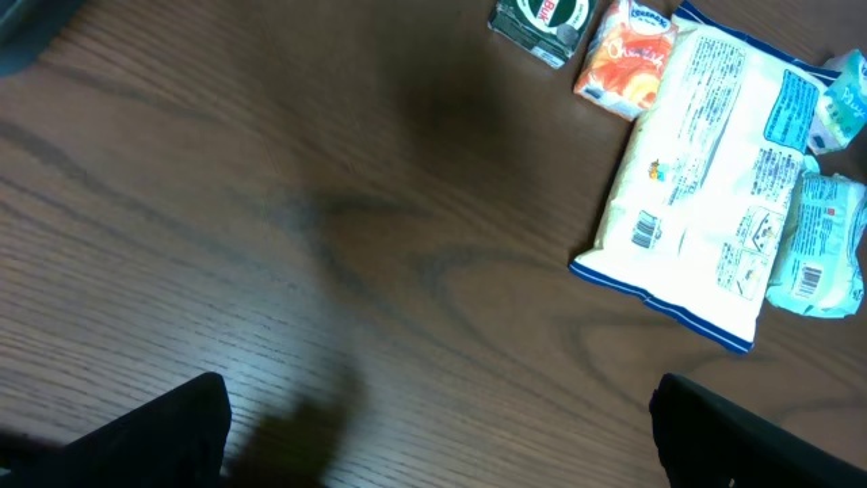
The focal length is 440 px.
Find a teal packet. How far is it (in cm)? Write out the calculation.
Location: (817, 279)
Endpoints: (809, 315), (845, 177)
Apparent size = √((845 − 809)² + (315 − 177)²) = 143 px
Real size ≈ 10.3 cm
Depth = focal length × real size / apparent size = 440 × 10.3 / 143 = 31.7 cm
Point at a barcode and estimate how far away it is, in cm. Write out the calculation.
Location: (645, 228)
Endpoints: (640, 246), (650, 215)
Apparent size = √((650 − 640)² + (246 − 215)²) = 33 px
Real size ≈ 2.2 cm
Depth = focal length × real size / apparent size = 440 × 2.2 / 33 = 29.3 cm
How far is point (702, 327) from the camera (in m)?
0.31
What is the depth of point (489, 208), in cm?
30.1
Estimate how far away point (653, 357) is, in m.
0.33
